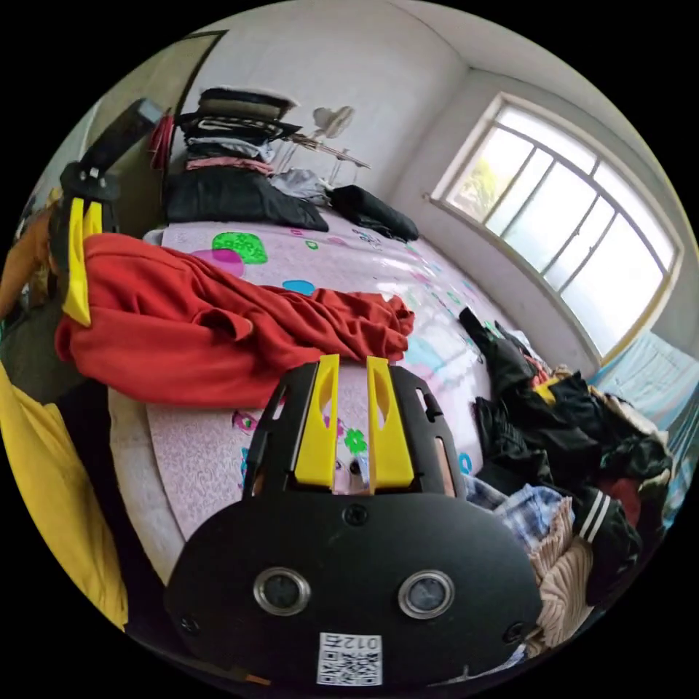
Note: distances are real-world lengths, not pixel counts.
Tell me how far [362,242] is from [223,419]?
0.958 m

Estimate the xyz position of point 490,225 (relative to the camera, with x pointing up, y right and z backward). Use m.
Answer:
(1.532, 1.653, -1.763)

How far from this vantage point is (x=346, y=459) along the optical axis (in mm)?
252

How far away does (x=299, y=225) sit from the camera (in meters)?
0.674

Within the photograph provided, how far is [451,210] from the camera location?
1870 mm

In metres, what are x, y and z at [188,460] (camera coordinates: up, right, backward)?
(-0.114, -0.177, -0.164)

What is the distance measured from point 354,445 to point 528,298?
7.609 feet

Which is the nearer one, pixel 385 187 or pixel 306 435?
pixel 306 435

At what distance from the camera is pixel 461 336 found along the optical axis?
726mm

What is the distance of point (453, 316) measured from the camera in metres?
0.822

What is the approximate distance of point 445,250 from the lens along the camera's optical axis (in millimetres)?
2082

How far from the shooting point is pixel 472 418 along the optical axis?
0.447 meters

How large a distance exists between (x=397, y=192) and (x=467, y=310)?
2546mm

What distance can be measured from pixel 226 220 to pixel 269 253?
0.242m

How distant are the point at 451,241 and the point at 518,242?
80.4 centimetres

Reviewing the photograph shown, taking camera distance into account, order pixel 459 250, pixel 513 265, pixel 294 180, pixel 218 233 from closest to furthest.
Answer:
1. pixel 218 233
2. pixel 294 180
3. pixel 513 265
4. pixel 459 250

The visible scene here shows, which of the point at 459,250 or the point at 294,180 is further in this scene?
the point at 459,250

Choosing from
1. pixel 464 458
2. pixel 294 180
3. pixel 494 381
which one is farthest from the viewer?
pixel 294 180

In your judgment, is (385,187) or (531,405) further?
(385,187)

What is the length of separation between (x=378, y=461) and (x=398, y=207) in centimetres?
313.8

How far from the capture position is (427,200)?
2.020 meters

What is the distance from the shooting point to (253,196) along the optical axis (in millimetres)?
534

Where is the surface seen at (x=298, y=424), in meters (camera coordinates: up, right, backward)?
(-0.026, -0.020, -0.075)
